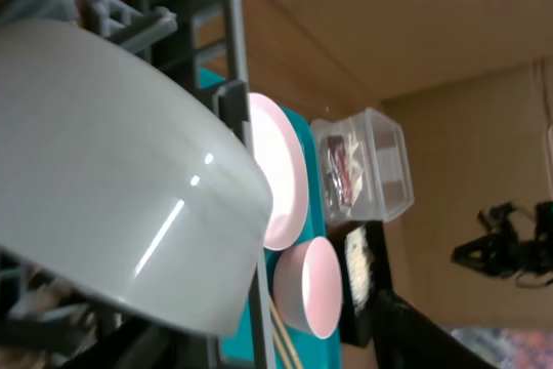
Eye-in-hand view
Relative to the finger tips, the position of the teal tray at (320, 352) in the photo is lower.
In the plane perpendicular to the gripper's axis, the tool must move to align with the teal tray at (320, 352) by 0.052 m right and 0.353 m down.
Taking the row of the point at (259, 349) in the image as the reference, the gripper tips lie above it.
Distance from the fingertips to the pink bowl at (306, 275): 0.302 m.
